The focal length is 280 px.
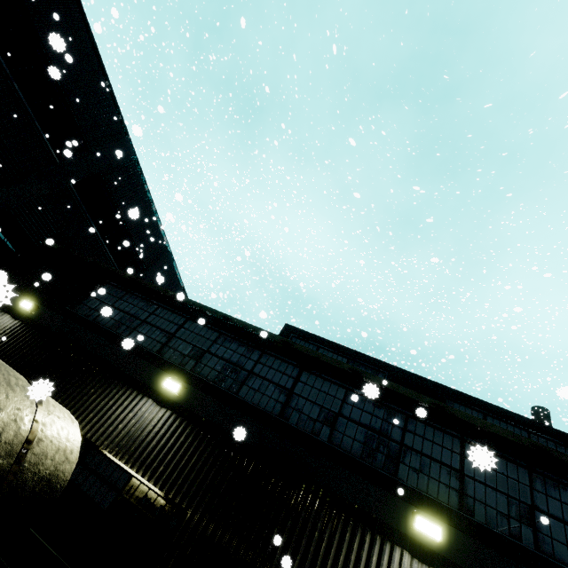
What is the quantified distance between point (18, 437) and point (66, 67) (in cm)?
1607

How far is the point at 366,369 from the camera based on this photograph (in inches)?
426

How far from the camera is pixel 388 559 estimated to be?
4.84 m

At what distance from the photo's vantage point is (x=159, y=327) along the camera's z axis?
862 cm

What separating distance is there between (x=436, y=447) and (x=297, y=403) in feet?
10.3

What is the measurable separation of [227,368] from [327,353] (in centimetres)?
499

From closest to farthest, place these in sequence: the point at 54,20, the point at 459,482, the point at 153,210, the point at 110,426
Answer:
the point at 459,482
the point at 110,426
the point at 54,20
the point at 153,210

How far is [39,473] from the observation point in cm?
382

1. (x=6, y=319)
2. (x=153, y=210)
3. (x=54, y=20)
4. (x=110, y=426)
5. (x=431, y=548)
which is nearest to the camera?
(x=431, y=548)

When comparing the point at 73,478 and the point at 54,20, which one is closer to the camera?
the point at 73,478

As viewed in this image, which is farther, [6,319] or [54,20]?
[54,20]

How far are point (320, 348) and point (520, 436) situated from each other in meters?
6.56

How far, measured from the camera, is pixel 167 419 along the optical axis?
6.55 meters

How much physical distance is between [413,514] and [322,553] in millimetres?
1781

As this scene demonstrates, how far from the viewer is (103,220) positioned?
1647cm

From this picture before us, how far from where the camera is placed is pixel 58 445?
13.6 feet

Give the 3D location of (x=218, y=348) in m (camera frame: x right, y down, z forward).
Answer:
(-1.86, 1.83, 8.08)

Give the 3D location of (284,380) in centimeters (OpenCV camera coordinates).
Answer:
(1, 250, 736)

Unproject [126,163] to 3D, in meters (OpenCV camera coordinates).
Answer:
(-9.17, -7.00, 16.53)

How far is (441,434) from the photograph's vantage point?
20.9 ft

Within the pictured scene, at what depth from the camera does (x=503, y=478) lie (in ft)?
18.9

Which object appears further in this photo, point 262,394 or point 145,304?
point 145,304

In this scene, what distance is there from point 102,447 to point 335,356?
7.90m
